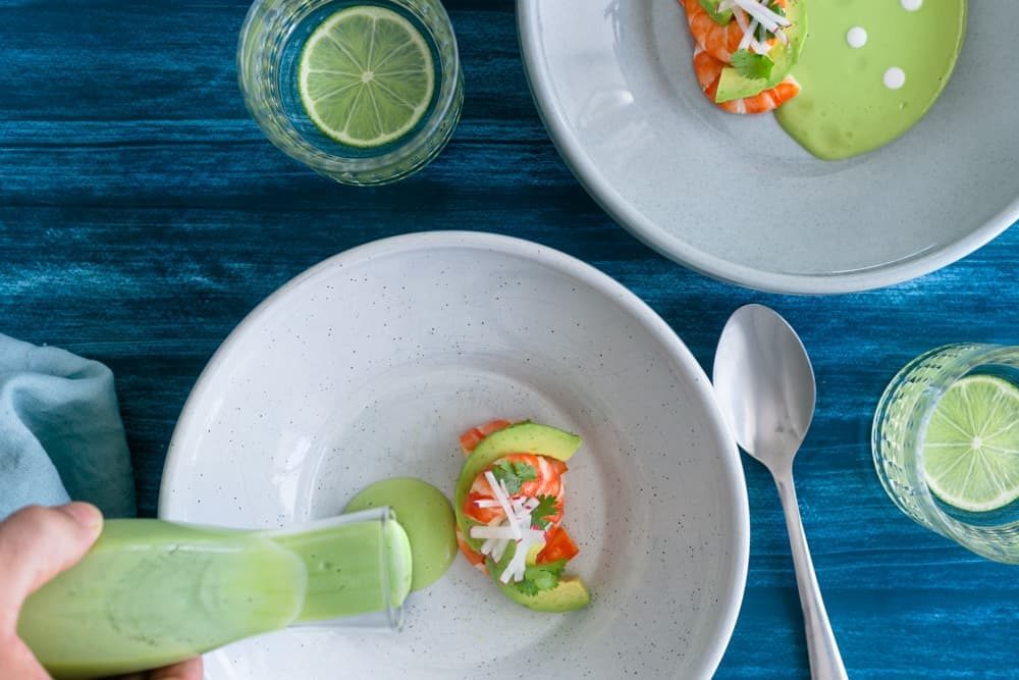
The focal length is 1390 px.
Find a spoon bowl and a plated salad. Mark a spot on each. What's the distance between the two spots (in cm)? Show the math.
Spoon bowl: pixel (764, 384), depth: about 53.7 cm
Plated salad: pixel (519, 512), depth: about 51.1 cm
Difference in the image plane: about 10.6 cm
Depth difference = 53.7 - 51.1 = 2.6 cm
Total distance = sqrt(difference in the image plane^2 + depth difference^2) = sqrt(10.6^2 + 2.6^2) = 10.9 cm
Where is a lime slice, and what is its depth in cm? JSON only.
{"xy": [366, 76], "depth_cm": 54.2}
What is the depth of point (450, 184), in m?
0.54
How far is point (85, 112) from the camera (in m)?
0.54
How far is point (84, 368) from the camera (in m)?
0.53
